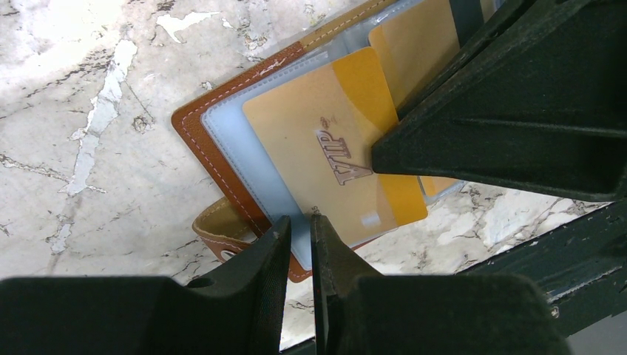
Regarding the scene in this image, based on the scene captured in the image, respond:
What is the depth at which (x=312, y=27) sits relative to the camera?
126 millimetres

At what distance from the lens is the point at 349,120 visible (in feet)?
0.429

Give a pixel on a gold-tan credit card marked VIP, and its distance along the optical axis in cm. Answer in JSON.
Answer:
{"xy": [311, 141], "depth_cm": 13.3}

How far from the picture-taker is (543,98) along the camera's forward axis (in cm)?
10.0

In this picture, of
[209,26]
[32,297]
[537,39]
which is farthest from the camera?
[209,26]

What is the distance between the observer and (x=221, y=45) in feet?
0.393

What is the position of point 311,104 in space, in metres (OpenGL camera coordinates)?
(-0.002, 0.030, -0.126)

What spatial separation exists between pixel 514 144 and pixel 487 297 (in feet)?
0.323

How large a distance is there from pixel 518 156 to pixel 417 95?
44mm

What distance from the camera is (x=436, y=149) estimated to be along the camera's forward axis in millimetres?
121

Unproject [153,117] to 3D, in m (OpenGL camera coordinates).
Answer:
(-0.063, 0.024, -0.122)

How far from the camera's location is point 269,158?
13.3 cm

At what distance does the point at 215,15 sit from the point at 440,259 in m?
0.176

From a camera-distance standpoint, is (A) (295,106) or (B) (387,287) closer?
(B) (387,287)

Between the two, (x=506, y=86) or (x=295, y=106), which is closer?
(x=506, y=86)

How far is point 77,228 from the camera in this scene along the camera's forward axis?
130mm

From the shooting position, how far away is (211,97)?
0.396 feet

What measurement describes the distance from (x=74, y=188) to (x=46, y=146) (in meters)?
0.018
